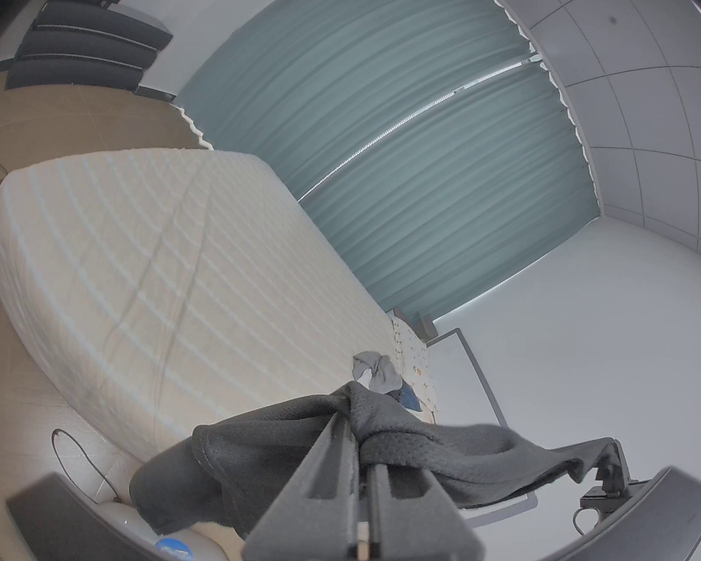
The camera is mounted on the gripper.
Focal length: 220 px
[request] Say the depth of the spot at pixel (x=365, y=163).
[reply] 163.9 cm
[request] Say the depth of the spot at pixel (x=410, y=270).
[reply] 197.7 cm
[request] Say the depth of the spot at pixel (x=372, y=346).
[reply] 118.6 cm
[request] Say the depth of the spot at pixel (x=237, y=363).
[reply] 46.8 cm
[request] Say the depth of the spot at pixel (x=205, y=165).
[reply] 76.4 cm
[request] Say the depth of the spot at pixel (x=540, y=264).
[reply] 171.0 cm
